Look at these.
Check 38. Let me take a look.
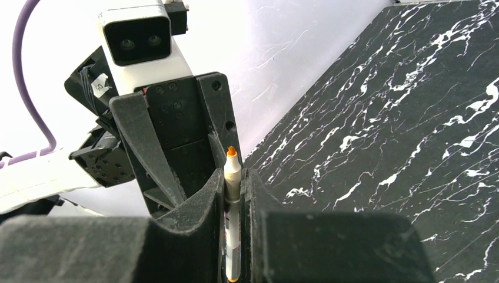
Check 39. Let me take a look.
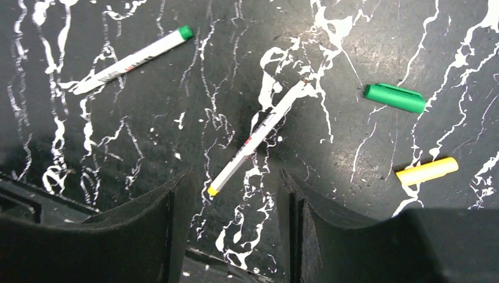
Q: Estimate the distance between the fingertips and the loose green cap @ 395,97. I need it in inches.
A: 5.1 inches
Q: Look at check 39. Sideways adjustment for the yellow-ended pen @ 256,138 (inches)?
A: 0.6 inches right
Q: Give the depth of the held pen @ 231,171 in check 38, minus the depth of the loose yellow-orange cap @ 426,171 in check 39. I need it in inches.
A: -3.0 inches
